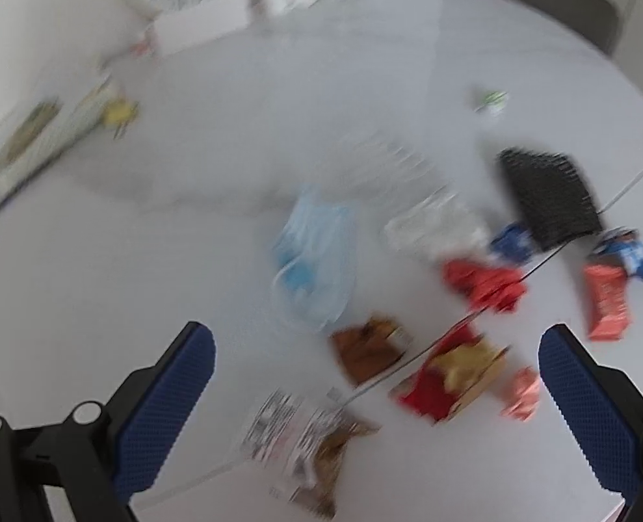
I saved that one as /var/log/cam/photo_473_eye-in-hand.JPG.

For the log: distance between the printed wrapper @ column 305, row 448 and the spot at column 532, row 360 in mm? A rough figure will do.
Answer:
213 millimeters.
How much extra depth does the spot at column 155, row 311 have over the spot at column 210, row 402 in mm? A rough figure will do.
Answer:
51 millimeters.
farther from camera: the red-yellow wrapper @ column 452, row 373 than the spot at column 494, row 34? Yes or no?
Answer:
No.
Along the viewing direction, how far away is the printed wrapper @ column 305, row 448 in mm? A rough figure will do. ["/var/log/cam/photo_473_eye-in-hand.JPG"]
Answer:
292 millimeters.
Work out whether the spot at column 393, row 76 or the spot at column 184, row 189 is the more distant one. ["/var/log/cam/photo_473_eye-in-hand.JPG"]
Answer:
The spot at column 393, row 76.
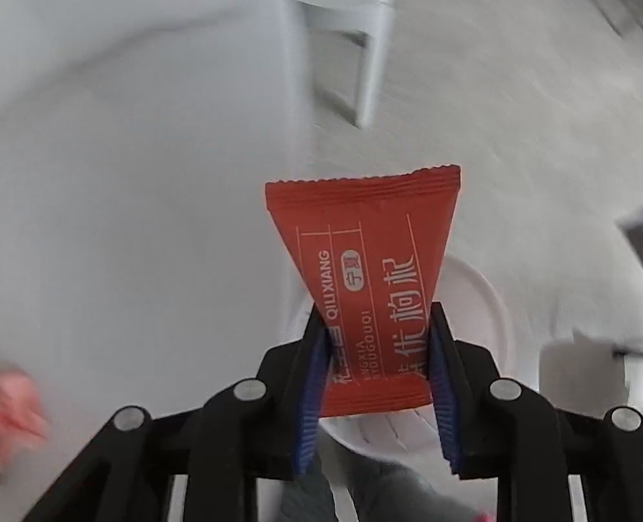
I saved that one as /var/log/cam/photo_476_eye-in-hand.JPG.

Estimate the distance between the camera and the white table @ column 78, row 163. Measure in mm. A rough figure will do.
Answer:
201 millimeters.
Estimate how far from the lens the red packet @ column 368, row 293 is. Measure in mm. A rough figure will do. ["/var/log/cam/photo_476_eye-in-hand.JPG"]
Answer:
106 millimeters.
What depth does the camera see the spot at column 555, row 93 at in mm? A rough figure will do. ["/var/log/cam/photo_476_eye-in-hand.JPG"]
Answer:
1090 millimeters.
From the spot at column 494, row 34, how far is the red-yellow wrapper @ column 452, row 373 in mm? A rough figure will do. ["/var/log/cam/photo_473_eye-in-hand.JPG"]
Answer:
650 millimeters.
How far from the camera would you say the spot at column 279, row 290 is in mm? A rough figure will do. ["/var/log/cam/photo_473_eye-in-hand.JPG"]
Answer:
383 millimeters.
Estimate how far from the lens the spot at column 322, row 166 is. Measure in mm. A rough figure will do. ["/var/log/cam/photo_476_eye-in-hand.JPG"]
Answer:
997 millimeters.
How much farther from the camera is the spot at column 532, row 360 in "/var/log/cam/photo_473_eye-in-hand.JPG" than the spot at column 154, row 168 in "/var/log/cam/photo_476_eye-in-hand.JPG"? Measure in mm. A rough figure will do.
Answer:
118 millimeters.
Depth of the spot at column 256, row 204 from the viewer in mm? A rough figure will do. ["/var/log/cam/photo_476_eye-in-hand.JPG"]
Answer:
205 millimeters.
